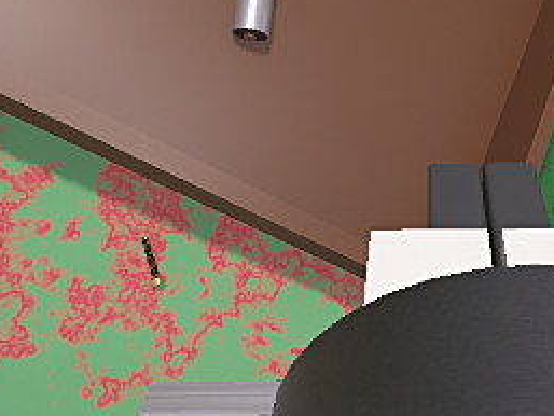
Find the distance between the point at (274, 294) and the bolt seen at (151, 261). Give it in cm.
~4.8 centimetres
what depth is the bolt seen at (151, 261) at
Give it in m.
~0.250 metres
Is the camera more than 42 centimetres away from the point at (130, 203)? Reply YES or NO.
NO
